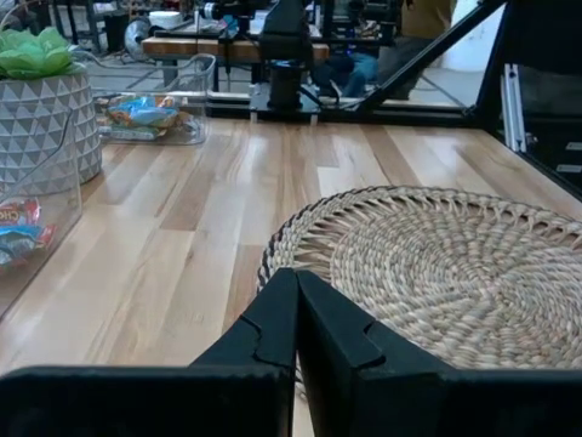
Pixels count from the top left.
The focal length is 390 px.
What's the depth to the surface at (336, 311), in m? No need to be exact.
0.08m
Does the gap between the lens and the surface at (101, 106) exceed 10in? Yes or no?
Yes
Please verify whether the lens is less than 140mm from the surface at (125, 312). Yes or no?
No
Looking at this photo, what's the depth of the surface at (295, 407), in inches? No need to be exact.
9in
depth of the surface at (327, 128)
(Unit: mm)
702mm
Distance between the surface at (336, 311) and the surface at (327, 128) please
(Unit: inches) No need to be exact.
26in
